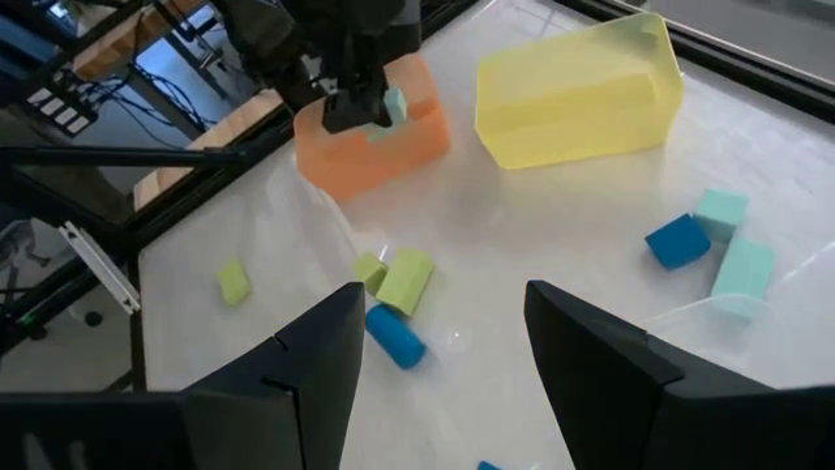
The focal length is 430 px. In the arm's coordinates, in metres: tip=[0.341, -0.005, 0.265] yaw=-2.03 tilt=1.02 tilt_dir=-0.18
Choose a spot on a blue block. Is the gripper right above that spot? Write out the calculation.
Blue block: at (680, 243)
Spot straight below the gripper: (580, 448)
Gap right in the picture ≈ 0.108 m
Gap up in the picture ≈ 0.142 m
Picture right, in the arm's axes = (cos(yaw), sin(yaw)) = (cos(-2.03), sin(-2.03)) = (-0.443, -0.896)
Picture up, in the arm's axes = (-sin(yaw), cos(yaw)) = (0.896, -0.443)
Move = gap right × picture right + gap up × picture up = 0.108 × (-0.443, -0.896) + 0.142 × (0.896, -0.443) = (0.079, -0.160) m
Goal = tip + move = (0.341, -0.005) + (0.079, -0.160) = (0.420, -0.165) m
Distance to move = √(0.079² + (-0.160)²) = 0.178 m
Lined up (within 0.02 m)? 0.178 ≥ 0.02, so no
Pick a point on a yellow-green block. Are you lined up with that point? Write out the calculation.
Yellow-green block: at (410, 269)
Spot straight below the gripper: (580, 448)
Gap right in the picture ≈ -0.125 m
Gap up in the picture ≈ 0.162 m
Picture right, in the arm's axes = (cos(yaw), sin(yaw)) = (cos(-2.03), sin(-2.03)) = (-0.443, -0.896)
Picture up, in the arm's axes = (-sin(yaw), cos(yaw)) = (0.896, -0.443)
Move = gap right × picture right + gap up × picture up = -0.125 × (-0.443, -0.896) + 0.162 × (0.896, -0.443) = (0.201, 0.040) m
Goal = tip + move = (0.341, -0.005) + (0.201, 0.040) = (0.542, 0.035) m
Distance to move = √(0.201² + 0.040²) = 0.205 m
Lined up (within 0.02 m)? 0.205 ≥ 0.02, so no
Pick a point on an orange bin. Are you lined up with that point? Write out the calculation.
Orange bin: at (346, 163)
Spot straight below the gripper: (580, 448)
Gap right in the picture ≈ -0.190 m
Gap up in the picture ≈ 0.296 m
Picture right, in the arm's axes = (cos(yaw), sin(yaw)) = (cos(-2.03), sin(-2.03)) = (-0.443, -0.896)
Picture up, in the arm's axes = (-sin(yaw), cos(yaw)) = (0.896, -0.443)
Move = gap right × picture right + gap up × picture up = -0.190 × (-0.443, -0.896) + 0.296 × (0.896, -0.443) = (0.349, 0.039) m
Goal = tip + move = (0.341, -0.005) + (0.349, 0.039) = (0.690, 0.034) m
Distance to move = √(0.349² + 0.039²) = 0.351 m
Lined up (within 0.02 m)? 0.351 ≥ 0.02, so no
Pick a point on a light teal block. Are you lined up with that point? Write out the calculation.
Light teal block: at (720, 210)
Spot straight below the gripper: (580, 448)
Gap right in the picture ≈ 0.142 m
Gap up in the picture ≈ 0.158 m
Picture right, in the arm's axes = (cos(yaw), sin(yaw)) = (cos(-2.03), sin(-2.03)) = (-0.443, -0.896)
Picture up, in the arm's axes = (-sin(yaw), cos(yaw)) = (0.896, -0.443)
Move = gap right × picture right + gap up × picture up = 0.142 × (-0.443, -0.896) + 0.158 × (0.896, -0.443) = (0.079, -0.197) m
Goal = tip + move = (0.341, -0.005) + (0.079, -0.197) = (0.420, -0.202) m
Distance to move = √(0.079² + (-0.197)²) = 0.212 m
Lined up (within 0.02 m)? 0.212 ≥ 0.02, so no
